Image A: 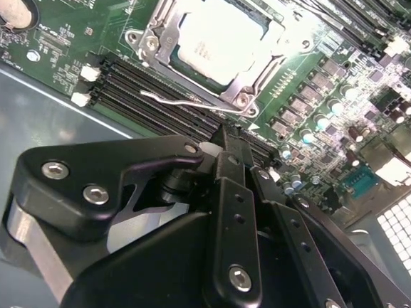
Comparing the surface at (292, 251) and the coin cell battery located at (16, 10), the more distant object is the coin cell battery located at (16, 10).
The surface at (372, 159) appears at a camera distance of 0.201 m.
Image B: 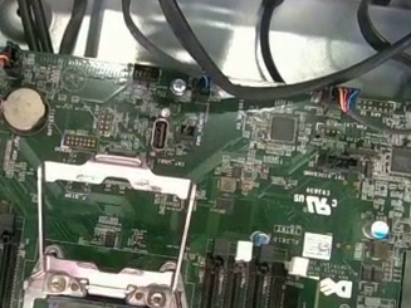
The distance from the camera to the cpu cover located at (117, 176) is 0.232 m.
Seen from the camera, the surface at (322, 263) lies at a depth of 0.240 m.
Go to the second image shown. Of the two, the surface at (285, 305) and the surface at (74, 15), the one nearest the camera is the surface at (285, 305).
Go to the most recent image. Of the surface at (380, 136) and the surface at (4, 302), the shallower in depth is the surface at (4, 302).
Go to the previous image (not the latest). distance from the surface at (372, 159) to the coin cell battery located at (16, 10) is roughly 0.252 m
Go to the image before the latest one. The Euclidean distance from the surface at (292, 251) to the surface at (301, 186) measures 0.169 m.
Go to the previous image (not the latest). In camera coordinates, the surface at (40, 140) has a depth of 0.214 m.
